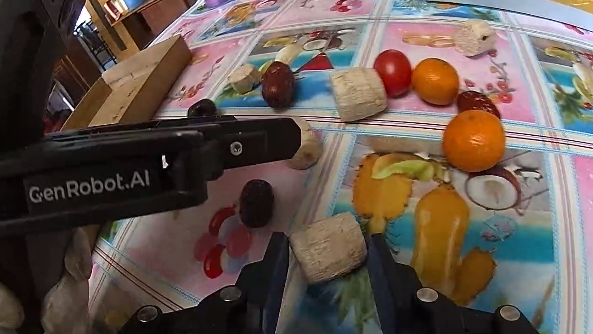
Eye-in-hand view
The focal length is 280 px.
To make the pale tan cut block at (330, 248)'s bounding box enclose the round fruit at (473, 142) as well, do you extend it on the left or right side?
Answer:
right
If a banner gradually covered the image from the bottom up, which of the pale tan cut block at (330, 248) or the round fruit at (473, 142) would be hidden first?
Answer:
the pale tan cut block
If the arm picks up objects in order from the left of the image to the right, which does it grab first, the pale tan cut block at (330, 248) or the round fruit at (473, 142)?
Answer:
the pale tan cut block
